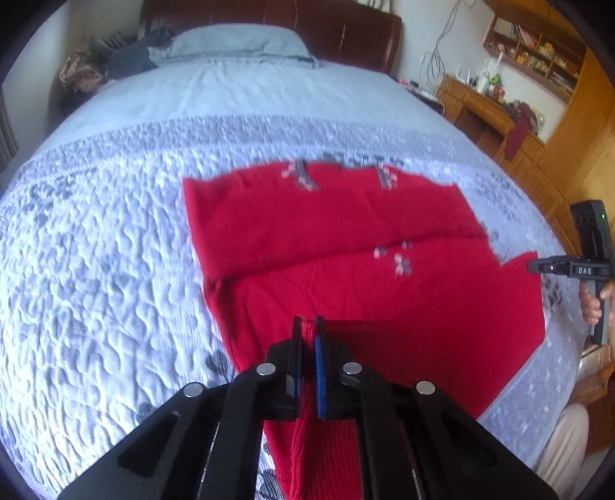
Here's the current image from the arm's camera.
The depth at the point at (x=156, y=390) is 13.2cm.
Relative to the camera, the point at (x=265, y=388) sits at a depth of 7.1cm.
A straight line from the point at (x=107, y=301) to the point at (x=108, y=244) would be 7.4cm long.
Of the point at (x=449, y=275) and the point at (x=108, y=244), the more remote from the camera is the point at (x=449, y=275).
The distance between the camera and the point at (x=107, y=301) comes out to 16.1cm.
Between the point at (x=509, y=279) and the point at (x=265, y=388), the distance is 30.9cm.
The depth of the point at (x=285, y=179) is 32.4cm.
